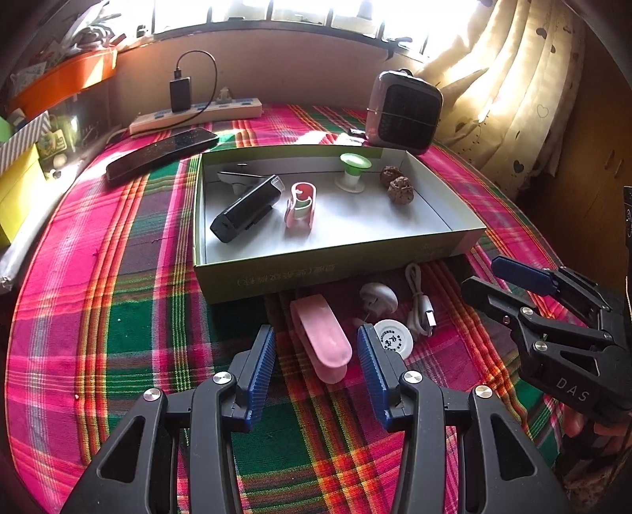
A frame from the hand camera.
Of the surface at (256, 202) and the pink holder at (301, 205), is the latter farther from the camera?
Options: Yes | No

Yes

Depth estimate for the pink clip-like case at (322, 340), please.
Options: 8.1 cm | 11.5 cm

11.5 cm

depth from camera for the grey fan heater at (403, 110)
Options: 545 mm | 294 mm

294 mm

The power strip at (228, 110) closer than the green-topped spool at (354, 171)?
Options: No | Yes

No

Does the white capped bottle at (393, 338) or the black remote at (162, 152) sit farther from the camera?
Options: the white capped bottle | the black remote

the black remote

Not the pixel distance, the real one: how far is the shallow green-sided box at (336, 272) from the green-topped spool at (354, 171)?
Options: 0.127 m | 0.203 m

0.127 m

